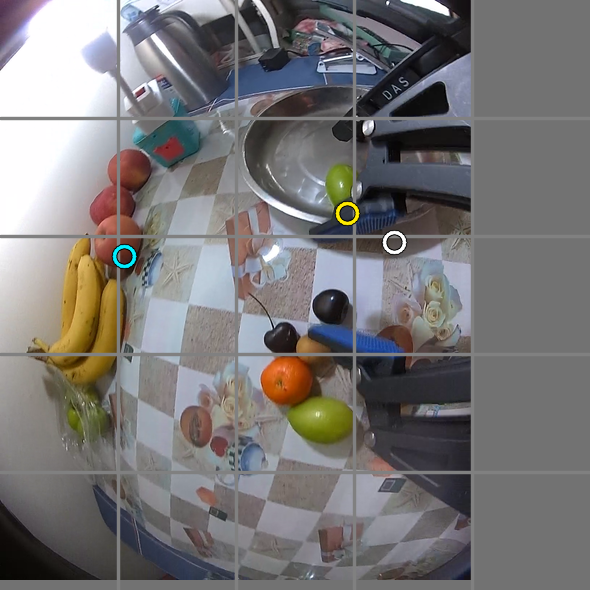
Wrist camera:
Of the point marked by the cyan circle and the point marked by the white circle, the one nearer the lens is the point marked by the white circle.
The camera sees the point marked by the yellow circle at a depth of 8.0 cm.
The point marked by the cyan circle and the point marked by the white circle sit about 31.3 cm from each other.
